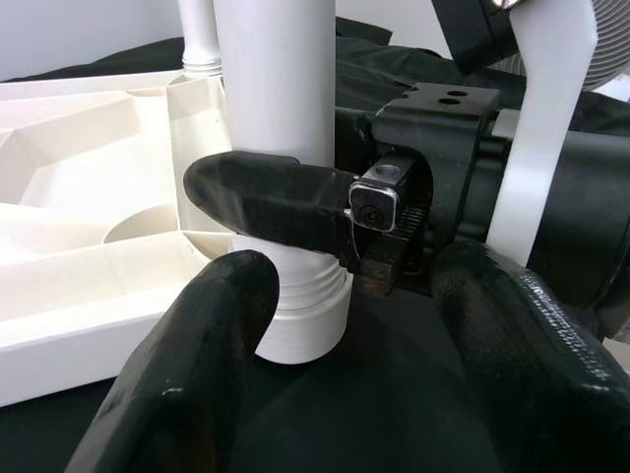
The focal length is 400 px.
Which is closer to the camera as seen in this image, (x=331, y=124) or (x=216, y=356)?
(x=216, y=356)

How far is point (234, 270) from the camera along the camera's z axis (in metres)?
0.08

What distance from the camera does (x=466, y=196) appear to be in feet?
0.29

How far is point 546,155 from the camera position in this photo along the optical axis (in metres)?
0.07

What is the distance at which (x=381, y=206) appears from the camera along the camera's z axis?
8.2 cm

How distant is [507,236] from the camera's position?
3.16 inches

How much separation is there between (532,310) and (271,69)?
0.08m

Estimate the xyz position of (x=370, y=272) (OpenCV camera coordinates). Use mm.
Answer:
(11, 8, 89)

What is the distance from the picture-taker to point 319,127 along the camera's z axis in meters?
0.11

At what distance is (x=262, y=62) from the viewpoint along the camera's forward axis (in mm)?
94

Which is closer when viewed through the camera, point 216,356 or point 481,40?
point 216,356

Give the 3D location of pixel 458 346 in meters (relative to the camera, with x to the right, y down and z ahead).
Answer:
(0.028, 0.022, 0.081)

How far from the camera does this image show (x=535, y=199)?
7.7 cm

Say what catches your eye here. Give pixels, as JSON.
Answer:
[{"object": "corner socket", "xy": [304, 324]}]

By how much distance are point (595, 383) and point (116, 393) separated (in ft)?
0.20

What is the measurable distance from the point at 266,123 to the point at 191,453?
7.5 cm

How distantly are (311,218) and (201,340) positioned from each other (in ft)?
0.13
